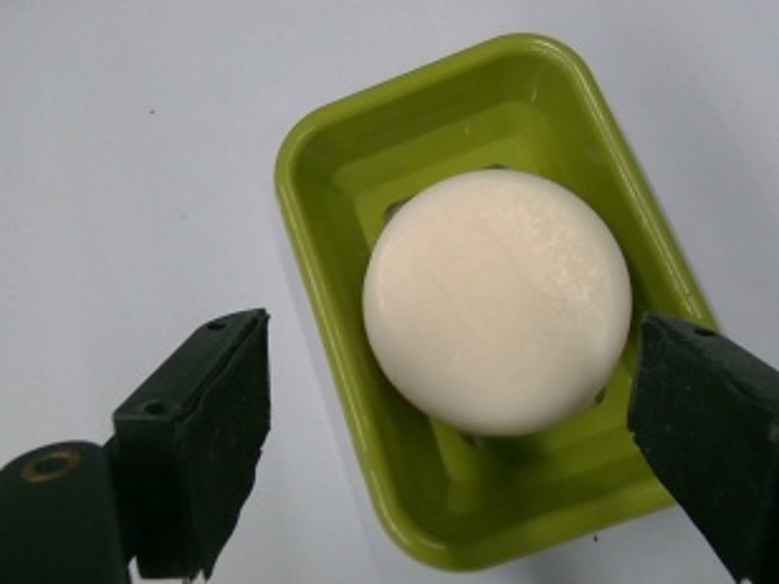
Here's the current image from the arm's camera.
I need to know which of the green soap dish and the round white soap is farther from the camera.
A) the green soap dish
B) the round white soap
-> A
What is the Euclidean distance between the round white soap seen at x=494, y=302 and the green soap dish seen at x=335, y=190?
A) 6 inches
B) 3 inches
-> B
